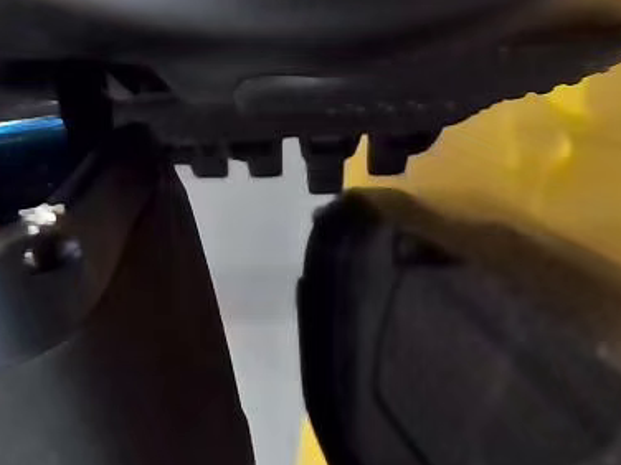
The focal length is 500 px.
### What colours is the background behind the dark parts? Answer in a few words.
Pale grey and yellow

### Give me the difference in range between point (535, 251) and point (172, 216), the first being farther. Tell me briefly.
About 4.7cm.

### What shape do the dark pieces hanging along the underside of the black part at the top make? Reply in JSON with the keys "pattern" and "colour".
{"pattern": "a row of blocky teeth", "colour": "black"}

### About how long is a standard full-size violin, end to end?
About 60 cm

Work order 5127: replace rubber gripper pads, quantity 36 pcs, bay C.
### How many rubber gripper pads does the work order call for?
The work order calls for 36 pieces.

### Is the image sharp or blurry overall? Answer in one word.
Blurry

